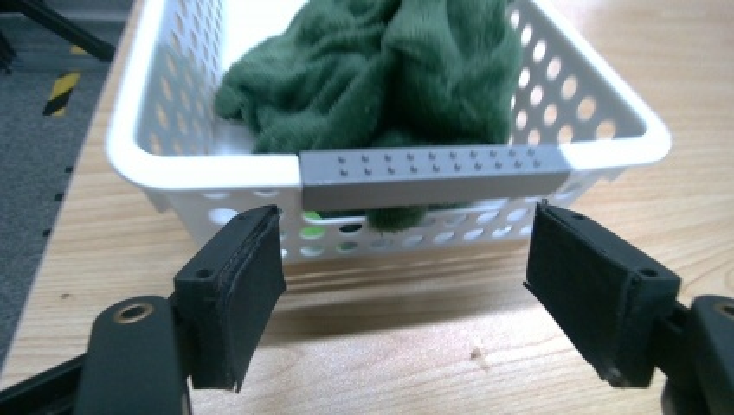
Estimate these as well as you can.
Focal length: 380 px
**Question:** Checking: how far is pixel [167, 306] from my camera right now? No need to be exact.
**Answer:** Around 6 cm

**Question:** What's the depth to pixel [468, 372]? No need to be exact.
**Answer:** Around 15 cm

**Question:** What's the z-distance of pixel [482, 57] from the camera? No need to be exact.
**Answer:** Around 12 cm

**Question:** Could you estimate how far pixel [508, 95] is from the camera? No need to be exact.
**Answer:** Around 12 cm

